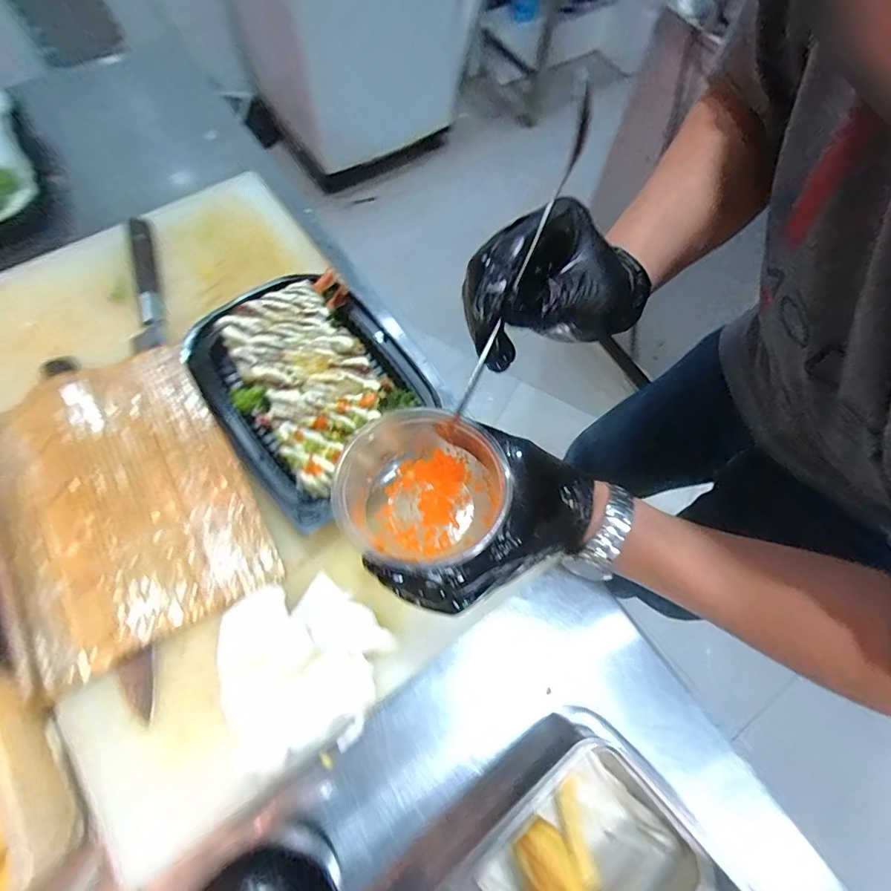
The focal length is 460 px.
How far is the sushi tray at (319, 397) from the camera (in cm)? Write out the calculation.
Endpoints: (187, 335), (333, 518)
Physical size ≈ 22.4 cm
Apparent size = √((333 - 187)² + (518 - 335)²) = 234 px
Depth = focal length × physical size / apparent size = 460 × 22.4 / 234 = 44.0 cm
